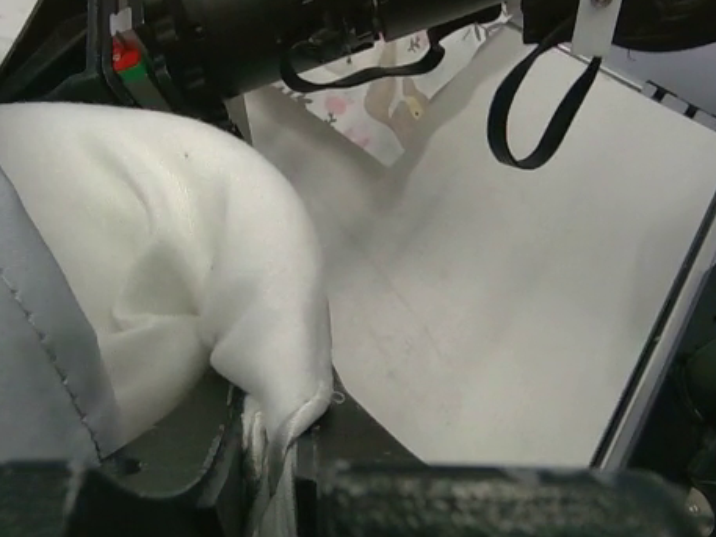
Does pixel (553, 8) sit beyond the 30 centimeters mark from the camera?
Answer: No
How far away does pixel (395, 13) sit from the point where this was shot (cm)?
Answer: 19.7 centimeters.
What distance separates pixel (699, 227) from pixel (221, 284) (cm)?
Answer: I get 44.0 centimeters.
I wonder if pixel (221, 284) is further away from the camera than pixel (699, 227).
Answer: No
How far does the camera sit from pixel (594, 425) (cm)?
Answer: Close to 36.7 centimeters.
Pixel (279, 64) is less than 9.7 centimeters from camera, true?
Answer: No
